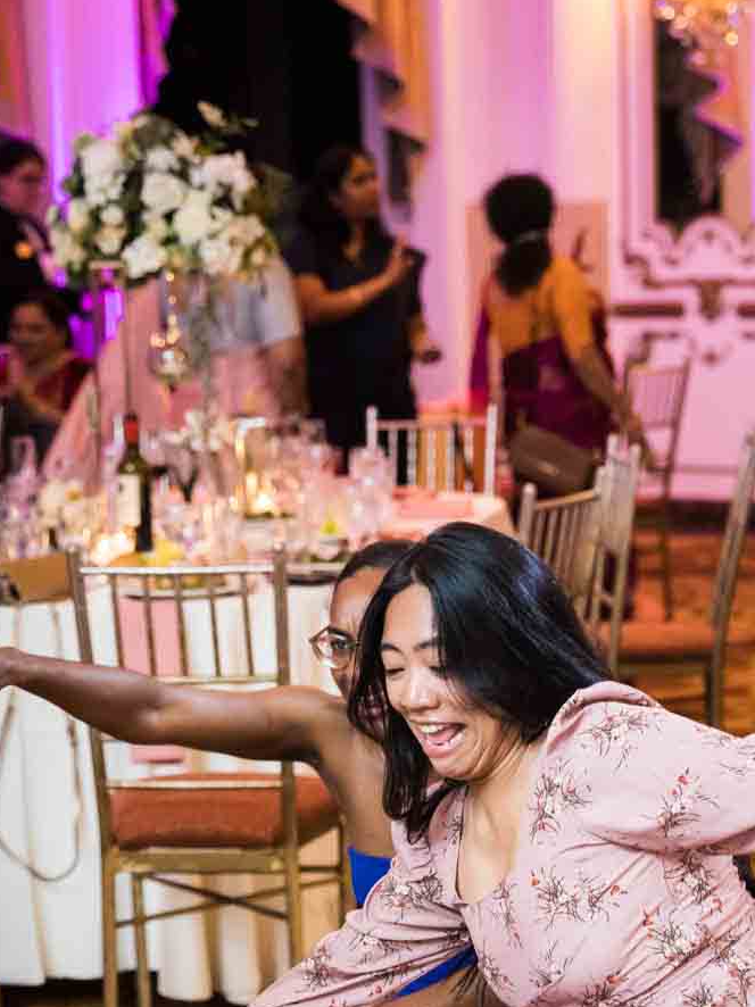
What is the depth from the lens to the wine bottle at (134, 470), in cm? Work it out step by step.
Edges: (123, 418), (152, 551)
Real span parallel to the image plane ~ 28.4 cm
Span in pixels = sqrt((152 - 123)**2 + (551 - 418)**2) = 136 px
Focal length ~ 2880 px
Distance = focal length * real span / span in pixels = 2880 * 28.4 / 136 = 601.4 cm
